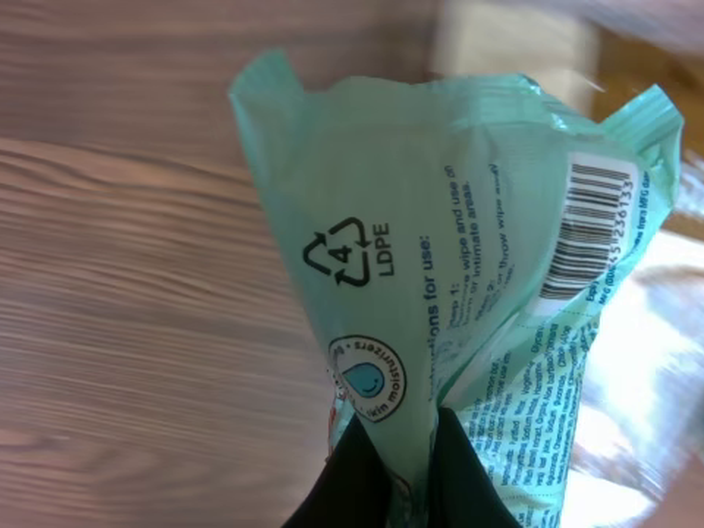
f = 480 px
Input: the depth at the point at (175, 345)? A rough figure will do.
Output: 24 cm
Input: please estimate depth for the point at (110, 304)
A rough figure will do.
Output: 23 cm
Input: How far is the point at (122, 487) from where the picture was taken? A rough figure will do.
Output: 28 cm
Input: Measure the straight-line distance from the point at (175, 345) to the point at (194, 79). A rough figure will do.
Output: 12 cm
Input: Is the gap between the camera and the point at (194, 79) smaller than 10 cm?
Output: No
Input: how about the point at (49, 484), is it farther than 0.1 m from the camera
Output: Yes
